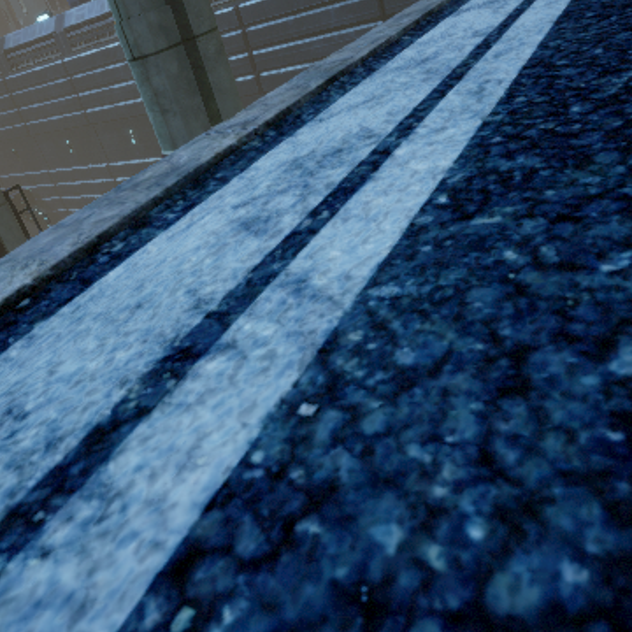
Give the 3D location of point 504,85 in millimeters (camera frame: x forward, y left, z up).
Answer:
(1663, -554, 694)

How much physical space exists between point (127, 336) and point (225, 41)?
2447 cm

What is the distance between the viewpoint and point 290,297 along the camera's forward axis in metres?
0.96

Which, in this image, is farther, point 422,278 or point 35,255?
point 35,255

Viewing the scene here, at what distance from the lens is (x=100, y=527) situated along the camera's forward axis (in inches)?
25.6

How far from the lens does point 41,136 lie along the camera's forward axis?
1258 inches

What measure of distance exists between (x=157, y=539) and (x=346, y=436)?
0.77 feet

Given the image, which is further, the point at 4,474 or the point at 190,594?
the point at 4,474

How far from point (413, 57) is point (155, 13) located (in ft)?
27.4

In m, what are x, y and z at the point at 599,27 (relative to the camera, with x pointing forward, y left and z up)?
(1.94, -0.97, 1.00)

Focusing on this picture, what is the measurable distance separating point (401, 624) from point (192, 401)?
0.40m

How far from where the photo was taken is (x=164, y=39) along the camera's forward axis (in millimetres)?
9163

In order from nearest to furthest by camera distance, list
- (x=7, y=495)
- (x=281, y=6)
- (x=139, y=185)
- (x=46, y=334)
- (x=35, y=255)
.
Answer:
1. (x=7, y=495)
2. (x=46, y=334)
3. (x=35, y=255)
4. (x=139, y=185)
5. (x=281, y=6)

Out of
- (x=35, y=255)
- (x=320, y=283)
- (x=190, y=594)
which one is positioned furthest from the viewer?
(x=35, y=255)

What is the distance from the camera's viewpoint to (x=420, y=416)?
2.22 ft

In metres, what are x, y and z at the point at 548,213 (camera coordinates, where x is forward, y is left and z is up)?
(0.98, -0.39, 0.18)

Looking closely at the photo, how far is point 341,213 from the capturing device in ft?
3.93

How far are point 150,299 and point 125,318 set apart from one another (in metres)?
0.07

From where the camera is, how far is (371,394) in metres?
0.73

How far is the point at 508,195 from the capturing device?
1.07 m

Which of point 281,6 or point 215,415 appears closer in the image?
point 215,415

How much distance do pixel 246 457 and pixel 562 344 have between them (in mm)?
401

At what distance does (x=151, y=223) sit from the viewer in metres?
1.53
